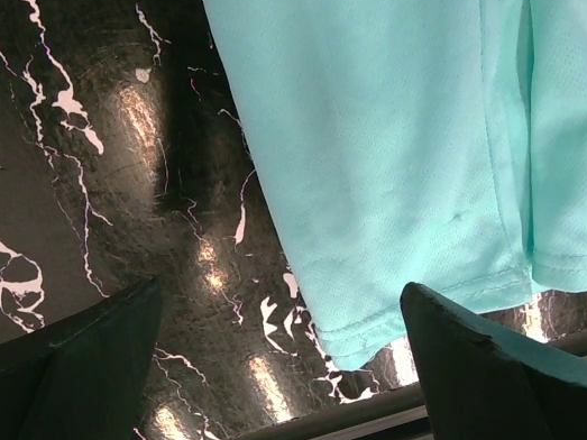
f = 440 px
**Depth estimate for the point at 168,40, please. Measure in mm.**
163 mm

**Please report the distance between the lens and the point at 466,393. Measure in mm.**
99 mm

**Tell me if the point at 354,386 is farther away than the point at 245,14. Write 1 for yes and 0 for no.**
1

**Which is farther out, the point at 241,425 or the point at 330,33?**
The point at 241,425

